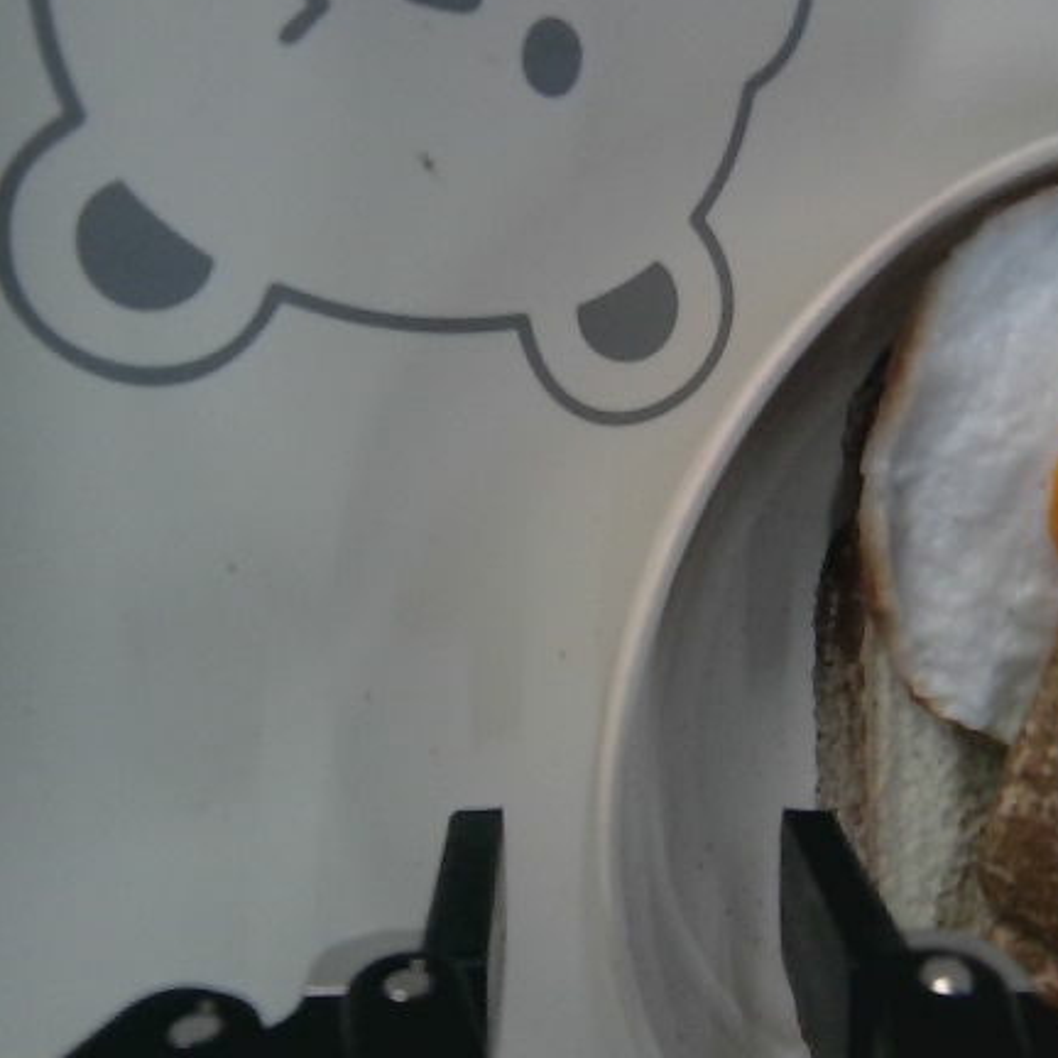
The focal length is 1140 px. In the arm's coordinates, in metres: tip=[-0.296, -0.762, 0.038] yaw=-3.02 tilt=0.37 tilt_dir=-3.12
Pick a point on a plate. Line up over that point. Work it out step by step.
Plate: at (706, 750)
Spot straight below the gripper: (563, 798)
Error right in the picture ≈ 0.026 m
Error up in the picture ≈ 0.005 m
Picture right, in the arm's axes = (cos(yaw), sin(yaw)) = (cos(-3.02), sin(-3.02)) = (-0.993, -0.121)
Picture up, in the arm's axes = (-sin(yaw), cos(yaw)) = (0.121, -0.993)
Move = error right × picture right + error up × picture up = 0.026 × (-0.993, -0.121) + 0.005 × (0.121, -0.993) = (-0.025, -0.008) m
Goal = tip + move = (-0.296, -0.762) + (-0.025, -0.008) = (-0.321, -0.770) m
Distance to move = √((-0.025)² + (-0.008)²) = 0.026 m
Lined up before moving (within 0.02 m)? 0.026 ≥ 0.02, so no
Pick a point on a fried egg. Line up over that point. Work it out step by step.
Fried egg: at (990, 451)
Spot straight below the gripper: (563, 798)
Error right in the picture ≈ 0.057 m
Error up in the picture ≈ 0.059 m
Picture right, in the arm's axes = (cos(yaw), sin(yaw)) = (cos(-3.02), sin(-3.02)) = (-0.993, -0.121)
Picture up, in the arm's axes = (-sin(yaw), cos(yaw)) = (0.121, -0.993)
Move = error right × picture right + error up × picture up = 0.057 × (-0.993, -0.121) + 0.059 × (0.121, -0.993) = (-0.049, -0.065) m
Goal = tip + move = (-0.296, -0.762) + (-0.049, -0.065) = (-0.345, -0.827) m
Distance to move = √((-0.049)² + (-0.065)²) = 0.081 m
Lined up before moving (within 0.02 m)? 0.081 ≥ 0.02, so no
